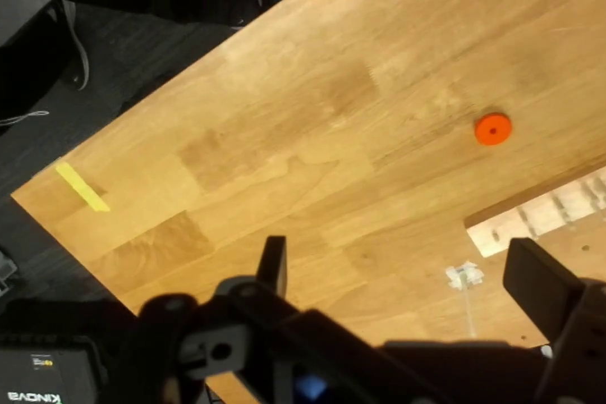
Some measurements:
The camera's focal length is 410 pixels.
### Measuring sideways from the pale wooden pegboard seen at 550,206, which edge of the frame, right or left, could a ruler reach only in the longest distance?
left

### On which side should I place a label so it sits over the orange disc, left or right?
right

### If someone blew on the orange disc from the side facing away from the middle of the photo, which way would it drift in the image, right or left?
left

